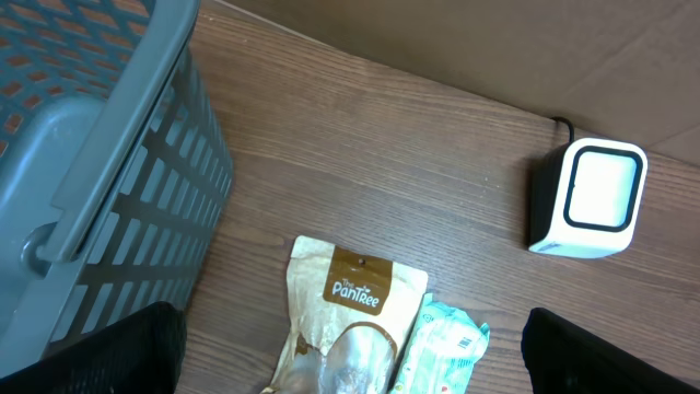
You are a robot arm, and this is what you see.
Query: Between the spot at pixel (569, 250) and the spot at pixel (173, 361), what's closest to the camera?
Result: The spot at pixel (173, 361)
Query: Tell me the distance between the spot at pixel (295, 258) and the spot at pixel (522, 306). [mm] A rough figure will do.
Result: 264 mm
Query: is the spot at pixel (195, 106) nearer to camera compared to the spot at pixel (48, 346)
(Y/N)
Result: N
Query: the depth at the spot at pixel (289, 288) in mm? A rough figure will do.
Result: 375 mm
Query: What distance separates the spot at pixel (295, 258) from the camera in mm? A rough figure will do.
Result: 384 mm
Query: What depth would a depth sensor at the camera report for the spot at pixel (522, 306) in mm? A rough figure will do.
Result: 407 mm
